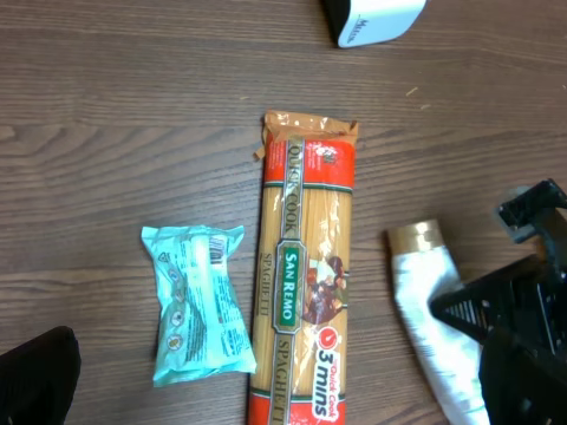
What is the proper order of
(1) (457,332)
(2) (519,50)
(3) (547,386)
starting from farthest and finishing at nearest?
(2) (519,50), (1) (457,332), (3) (547,386)

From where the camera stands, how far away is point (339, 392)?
12.63 inches

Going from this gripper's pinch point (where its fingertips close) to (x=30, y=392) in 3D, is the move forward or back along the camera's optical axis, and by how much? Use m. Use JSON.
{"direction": "back", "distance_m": 0.024}

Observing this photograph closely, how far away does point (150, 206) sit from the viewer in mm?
336

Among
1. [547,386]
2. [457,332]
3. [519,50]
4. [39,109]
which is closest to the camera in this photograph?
[547,386]

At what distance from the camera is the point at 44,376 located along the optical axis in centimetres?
7.6

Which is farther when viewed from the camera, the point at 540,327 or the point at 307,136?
the point at 307,136

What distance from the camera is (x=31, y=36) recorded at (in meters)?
0.328

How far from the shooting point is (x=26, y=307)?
299 millimetres

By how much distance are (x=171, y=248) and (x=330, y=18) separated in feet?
0.974

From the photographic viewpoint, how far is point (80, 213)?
32.0 cm

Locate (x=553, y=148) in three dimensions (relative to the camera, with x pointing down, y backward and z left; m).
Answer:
(-0.080, -0.481, -0.334)

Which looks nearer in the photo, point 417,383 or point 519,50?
point 417,383

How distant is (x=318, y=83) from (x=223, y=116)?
0.108 m

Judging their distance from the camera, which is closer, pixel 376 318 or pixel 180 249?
pixel 180 249

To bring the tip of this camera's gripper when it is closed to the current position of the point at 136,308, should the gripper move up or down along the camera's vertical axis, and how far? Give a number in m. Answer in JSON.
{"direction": "down", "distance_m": 0.048}

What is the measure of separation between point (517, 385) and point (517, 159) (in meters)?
0.466

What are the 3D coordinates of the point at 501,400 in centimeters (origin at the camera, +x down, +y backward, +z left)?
(3.7, -7.7, -4.3)

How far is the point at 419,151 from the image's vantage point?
42.4 centimetres

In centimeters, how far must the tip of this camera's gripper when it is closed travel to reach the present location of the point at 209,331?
22.6

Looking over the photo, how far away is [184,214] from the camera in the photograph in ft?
1.128

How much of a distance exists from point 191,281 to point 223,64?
0.696ft

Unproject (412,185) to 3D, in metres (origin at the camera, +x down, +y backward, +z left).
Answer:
(-0.028, -0.416, -0.138)

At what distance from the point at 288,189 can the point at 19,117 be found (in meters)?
0.238

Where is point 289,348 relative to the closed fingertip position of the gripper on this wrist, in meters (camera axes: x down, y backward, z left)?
(0.079, -0.223, -0.009)

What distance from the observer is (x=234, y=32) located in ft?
1.253

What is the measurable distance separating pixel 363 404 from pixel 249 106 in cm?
30.8
